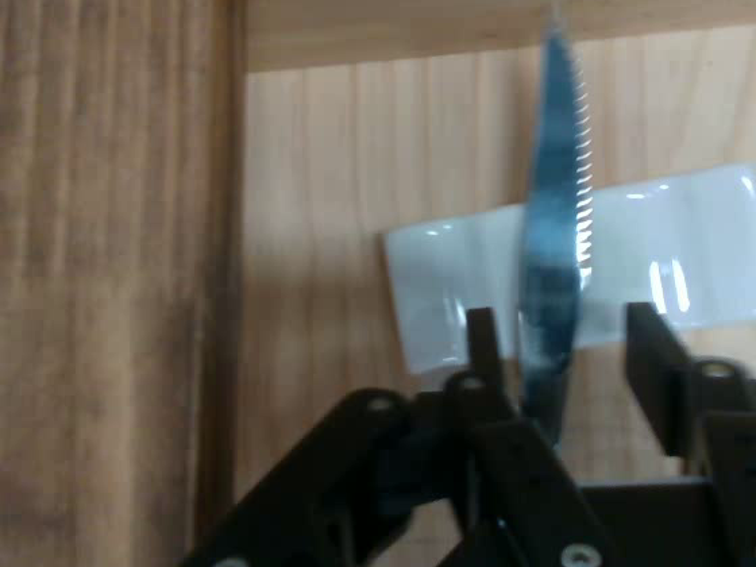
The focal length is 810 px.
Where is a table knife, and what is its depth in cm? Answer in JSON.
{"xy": [554, 189], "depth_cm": 23.5}
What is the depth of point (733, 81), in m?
0.254
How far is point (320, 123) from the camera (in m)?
0.273
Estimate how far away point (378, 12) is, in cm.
23.7
